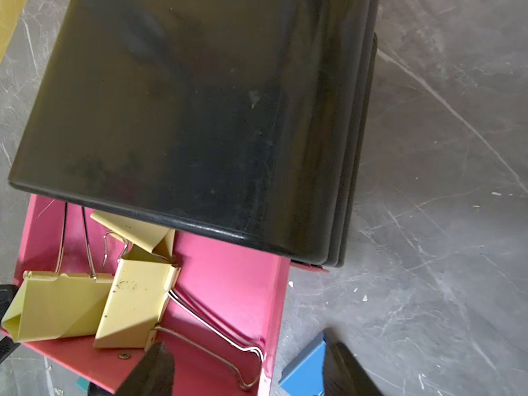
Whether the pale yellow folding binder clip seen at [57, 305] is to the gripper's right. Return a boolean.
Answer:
False
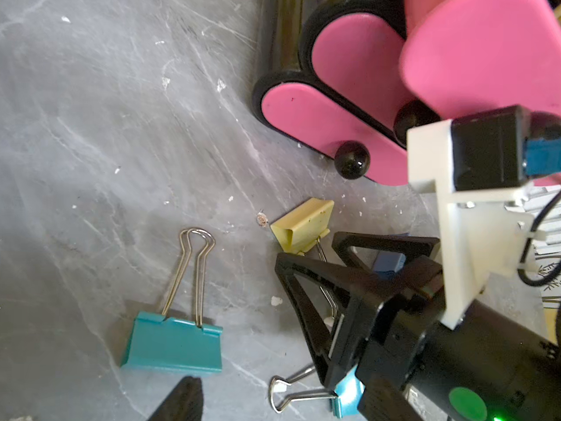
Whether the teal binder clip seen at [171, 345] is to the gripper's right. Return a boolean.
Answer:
False
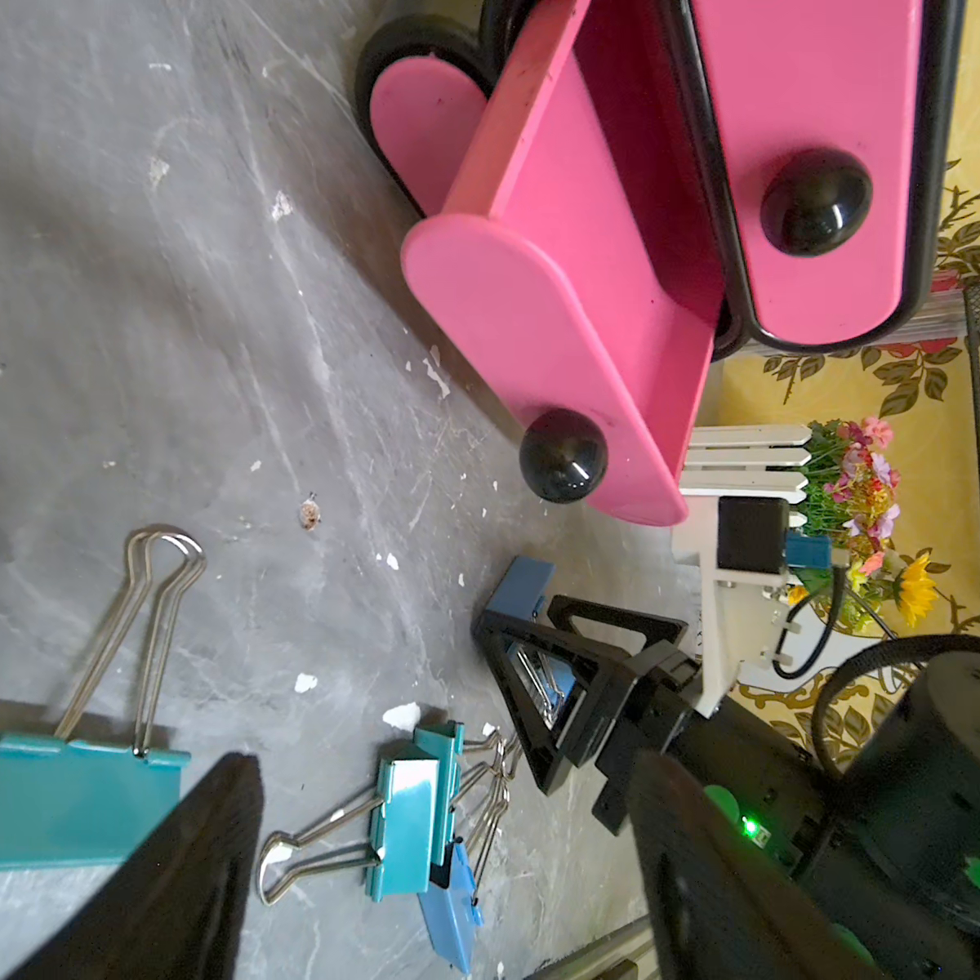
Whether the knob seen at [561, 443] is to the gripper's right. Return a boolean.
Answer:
True
